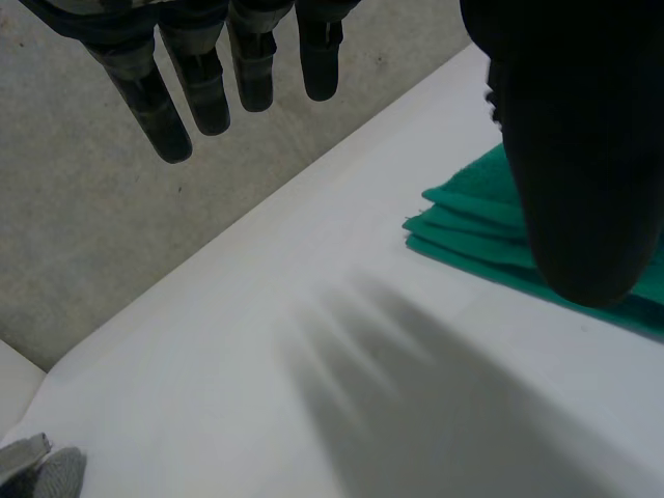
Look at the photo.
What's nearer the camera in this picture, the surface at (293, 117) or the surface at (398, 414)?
surface at (398, 414)
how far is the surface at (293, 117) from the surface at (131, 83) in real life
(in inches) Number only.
24.4
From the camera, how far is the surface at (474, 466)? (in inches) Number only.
6.3
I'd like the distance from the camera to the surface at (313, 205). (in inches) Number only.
20.8
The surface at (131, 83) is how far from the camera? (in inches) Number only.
4.7
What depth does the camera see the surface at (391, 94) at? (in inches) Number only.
29.9
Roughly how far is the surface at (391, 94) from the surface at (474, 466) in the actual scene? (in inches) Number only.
28.1
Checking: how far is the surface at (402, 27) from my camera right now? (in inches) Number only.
28.9
